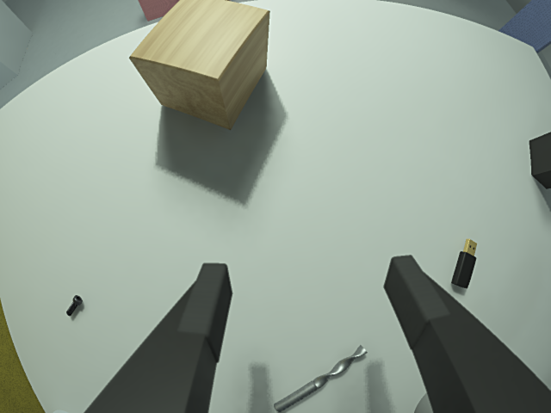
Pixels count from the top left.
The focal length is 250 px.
### From the camera, how far is the USB stick near (465, 265)?
6.1 inches

### In terms of depth, which comes first from the camera: the surface at (226, 9) or the surface at (374, 237)?
The surface at (226, 9)

### Estimate, in the real 3D scene, the distance from the cube near (206, 58) to the bolt near (74, 305).
7.6 inches

### camera to the cube near (206, 58) distance pls
4.2 inches

### Estimate, in the real 3D scene, the distance from the USB stick near (465, 265) to the surface at (374, 237).
3.5 inches

### What distance separates the surface at (226, 9) from the surface at (435, 3)?
101.3 inches

### distance from camera to the bolt near (74, 305)?
5.3 inches

